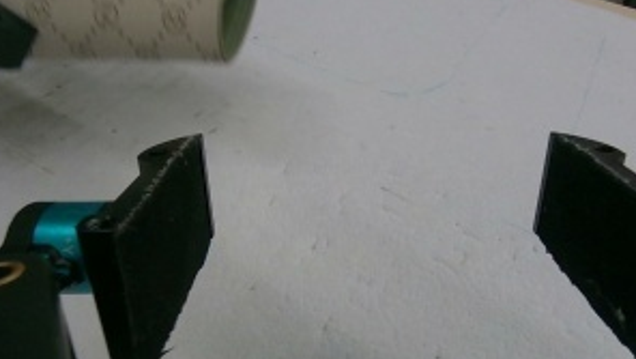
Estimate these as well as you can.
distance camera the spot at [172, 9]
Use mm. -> 171 millimetres
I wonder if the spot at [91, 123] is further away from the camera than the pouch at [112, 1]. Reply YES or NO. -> YES
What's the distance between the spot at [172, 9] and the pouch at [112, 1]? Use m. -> 0.022 metres
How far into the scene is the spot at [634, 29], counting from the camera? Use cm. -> 32.0 centimetres
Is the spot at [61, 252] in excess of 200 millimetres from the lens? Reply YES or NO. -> NO
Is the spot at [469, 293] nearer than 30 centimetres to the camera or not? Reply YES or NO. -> YES
